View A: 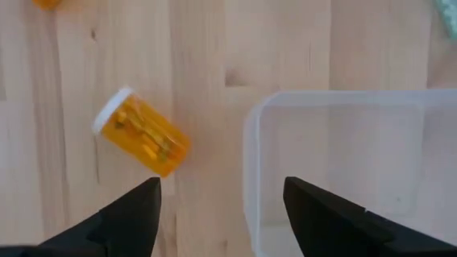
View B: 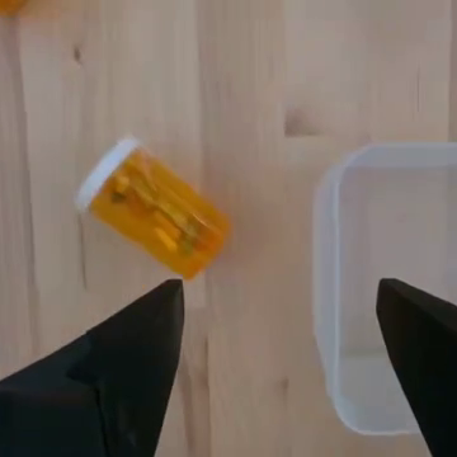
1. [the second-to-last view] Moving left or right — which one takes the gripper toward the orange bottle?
left
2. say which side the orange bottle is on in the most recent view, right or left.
left
